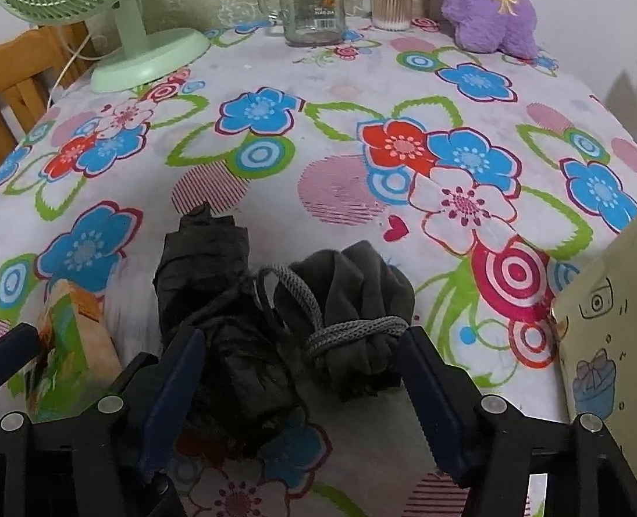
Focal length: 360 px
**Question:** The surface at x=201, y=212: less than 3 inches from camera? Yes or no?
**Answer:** no

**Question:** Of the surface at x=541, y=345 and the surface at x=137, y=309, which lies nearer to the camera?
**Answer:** surface at x=541, y=345

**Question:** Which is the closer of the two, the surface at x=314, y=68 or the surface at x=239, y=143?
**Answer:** surface at x=239, y=143

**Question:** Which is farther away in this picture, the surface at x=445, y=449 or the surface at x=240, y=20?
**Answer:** surface at x=240, y=20

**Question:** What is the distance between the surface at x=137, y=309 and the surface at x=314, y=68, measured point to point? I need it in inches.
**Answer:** 11.2

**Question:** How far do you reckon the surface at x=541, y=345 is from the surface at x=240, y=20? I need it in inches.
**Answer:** 21.9

